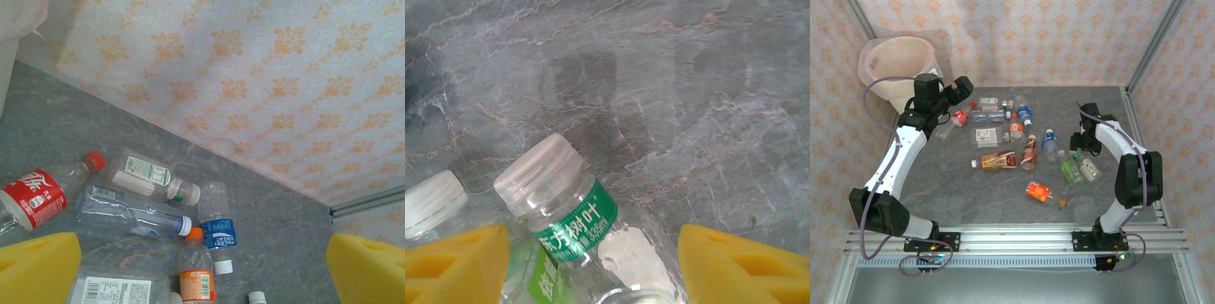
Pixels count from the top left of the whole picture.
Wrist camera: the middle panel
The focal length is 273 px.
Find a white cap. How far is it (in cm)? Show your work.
Location: (425, 203)
Edge pixels: (415, 186), (439, 224)
Apparent size = sqrt((439 - 415)^2 + (224 - 186)^2) = 45 px
Real size ≈ 2.0 cm
Depth = focal length * real size / apparent size = 273 * 2.0 / 45 = 12.1 cm
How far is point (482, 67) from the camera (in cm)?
14.7
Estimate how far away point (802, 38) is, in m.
0.146
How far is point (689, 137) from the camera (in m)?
0.157
